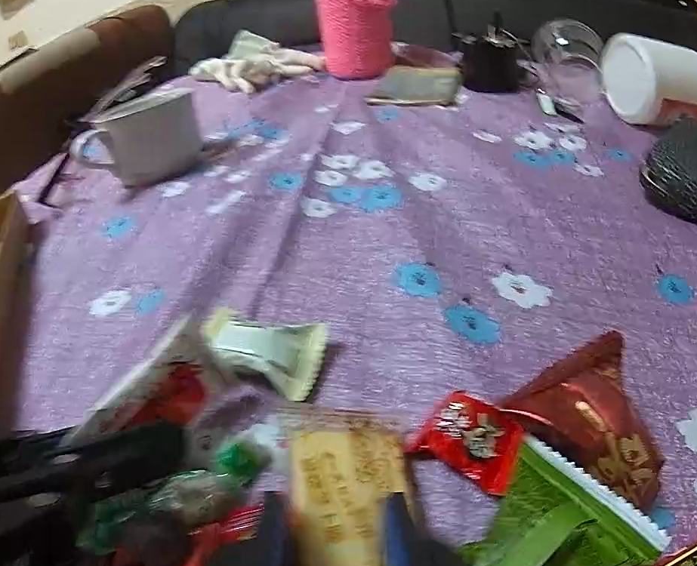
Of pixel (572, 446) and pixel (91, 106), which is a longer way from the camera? pixel (91, 106)
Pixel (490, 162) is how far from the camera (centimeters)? 29.9 centimeters
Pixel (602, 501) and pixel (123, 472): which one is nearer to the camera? pixel (602, 501)
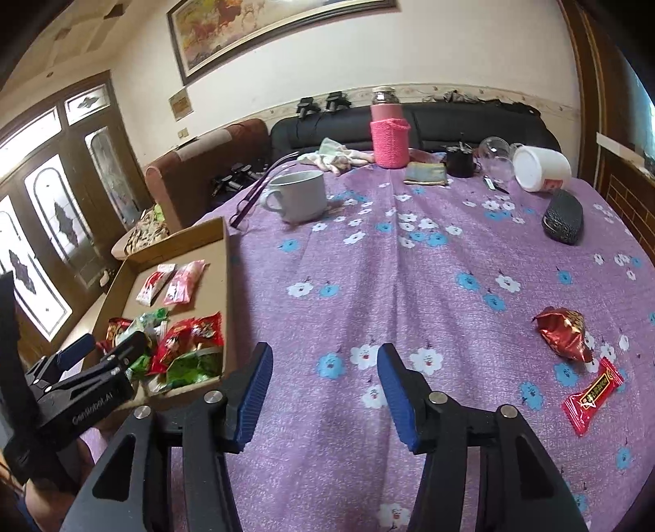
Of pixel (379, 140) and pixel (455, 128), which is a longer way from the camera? pixel (455, 128)
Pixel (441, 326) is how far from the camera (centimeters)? 19.1 centimeters
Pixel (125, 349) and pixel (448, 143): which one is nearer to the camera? pixel (125, 349)
